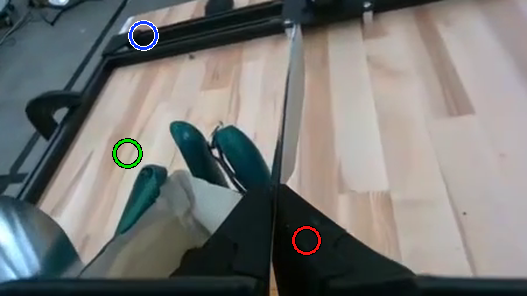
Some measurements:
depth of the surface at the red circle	0.073 m
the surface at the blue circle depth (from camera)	0.670 m
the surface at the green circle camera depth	0.487 m
